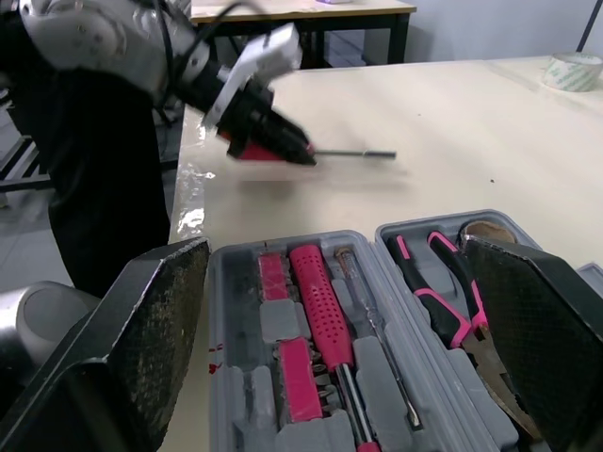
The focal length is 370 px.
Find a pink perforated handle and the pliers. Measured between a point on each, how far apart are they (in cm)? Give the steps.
Pink perforated handle: pixel (323, 310), depth ≈ 23.4 cm
Pliers: pixel (453, 329), depth ≈ 22.3 cm
Gap in the image plane ≈ 7.9 cm
Depth gap = 23.4 − 22.3 = 1.1 cm
Straight-line distance = √(gap in the image plane² + depth gap²) = √(7.9² + 1.1²) = 8.0 cm
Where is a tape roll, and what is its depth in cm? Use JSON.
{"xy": [575, 71], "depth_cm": 61.2}
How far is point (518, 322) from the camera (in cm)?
7.6
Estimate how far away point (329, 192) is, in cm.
36.2
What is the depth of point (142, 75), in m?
0.30
